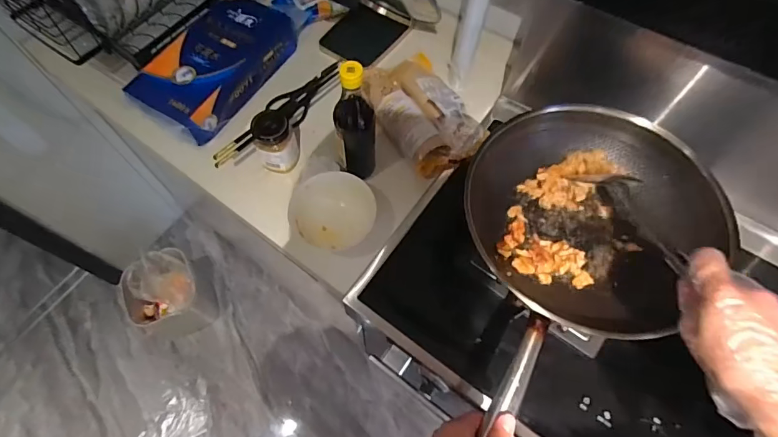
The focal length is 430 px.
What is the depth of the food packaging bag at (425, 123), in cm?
78.4
